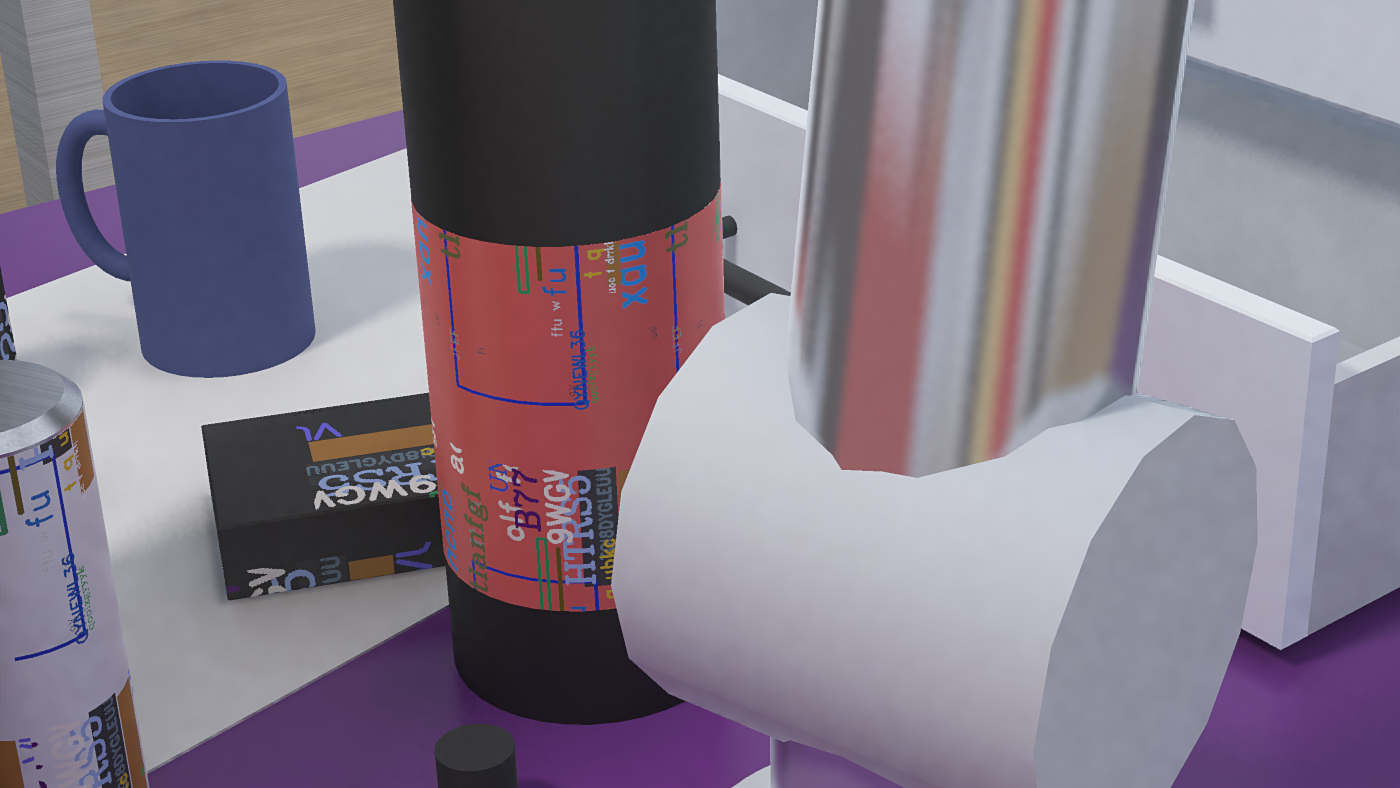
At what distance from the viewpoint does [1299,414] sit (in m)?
0.662

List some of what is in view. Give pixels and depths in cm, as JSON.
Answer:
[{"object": "mug", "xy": [201, 215], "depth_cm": 86.9}]

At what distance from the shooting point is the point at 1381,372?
0.681 meters

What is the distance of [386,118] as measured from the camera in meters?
1.158

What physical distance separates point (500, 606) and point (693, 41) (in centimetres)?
17.8

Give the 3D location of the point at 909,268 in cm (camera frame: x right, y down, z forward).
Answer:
(4.2, -2.5, 46.5)

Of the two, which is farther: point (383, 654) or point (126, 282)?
point (126, 282)

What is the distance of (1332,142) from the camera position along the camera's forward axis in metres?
0.857

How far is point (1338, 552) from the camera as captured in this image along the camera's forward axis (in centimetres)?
70.1

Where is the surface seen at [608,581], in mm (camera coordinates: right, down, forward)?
(-26, 54, 665)

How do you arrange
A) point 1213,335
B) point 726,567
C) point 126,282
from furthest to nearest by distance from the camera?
1. point 126,282
2. point 1213,335
3. point 726,567

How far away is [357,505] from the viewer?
750mm

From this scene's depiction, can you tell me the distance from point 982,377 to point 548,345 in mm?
190

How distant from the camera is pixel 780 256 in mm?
849

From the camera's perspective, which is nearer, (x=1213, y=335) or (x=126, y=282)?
(x=1213, y=335)

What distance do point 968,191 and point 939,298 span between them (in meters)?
0.023

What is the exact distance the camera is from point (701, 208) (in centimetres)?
63.6

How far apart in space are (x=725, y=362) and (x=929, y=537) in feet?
0.230
